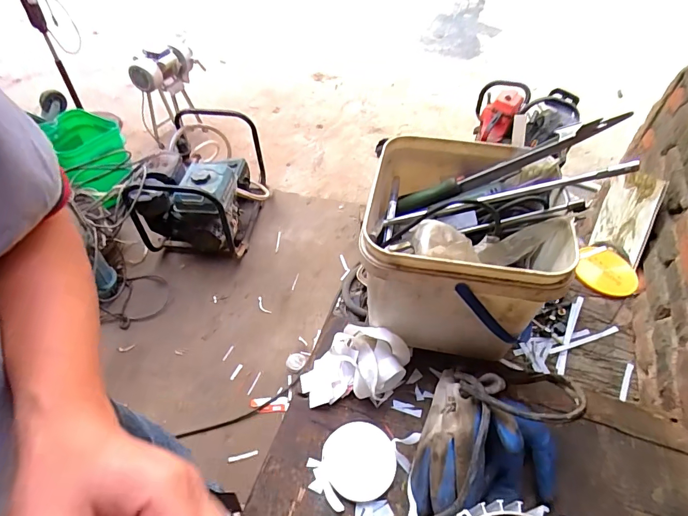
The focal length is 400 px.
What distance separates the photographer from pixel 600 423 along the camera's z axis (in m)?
0.464

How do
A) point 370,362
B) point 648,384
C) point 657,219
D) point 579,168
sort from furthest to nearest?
point 579,168 → point 657,219 → point 648,384 → point 370,362

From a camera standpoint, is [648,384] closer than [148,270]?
Yes

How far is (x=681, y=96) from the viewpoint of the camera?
90.0cm

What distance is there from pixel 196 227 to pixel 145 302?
337mm

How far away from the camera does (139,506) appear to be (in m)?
0.182

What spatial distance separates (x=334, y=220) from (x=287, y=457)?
4.674ft

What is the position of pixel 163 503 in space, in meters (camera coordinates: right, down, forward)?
(-0.083, 0.113, 0.185)

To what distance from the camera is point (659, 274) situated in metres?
0.864

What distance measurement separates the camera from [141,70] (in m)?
1.645

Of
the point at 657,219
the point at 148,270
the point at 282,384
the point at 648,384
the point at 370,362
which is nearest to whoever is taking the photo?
the point at 370,362

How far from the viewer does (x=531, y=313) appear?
0.425 meters

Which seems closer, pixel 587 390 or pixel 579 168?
pixel 587 390

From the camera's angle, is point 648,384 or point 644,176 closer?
point 648,384

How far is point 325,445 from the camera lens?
45.8 centimetres

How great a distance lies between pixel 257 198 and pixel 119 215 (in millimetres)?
533

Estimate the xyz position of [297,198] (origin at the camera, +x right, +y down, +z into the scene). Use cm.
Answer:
(-22.3, -28.2, 190.9)

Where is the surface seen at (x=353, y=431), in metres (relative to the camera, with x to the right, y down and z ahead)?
(0.011, 0.201, 0.464)

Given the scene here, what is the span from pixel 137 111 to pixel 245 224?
0.946 m

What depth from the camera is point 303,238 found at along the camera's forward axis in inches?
69.20

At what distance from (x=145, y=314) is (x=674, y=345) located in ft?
4.980

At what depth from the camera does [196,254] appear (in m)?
1.590

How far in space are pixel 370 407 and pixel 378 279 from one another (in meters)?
0.174
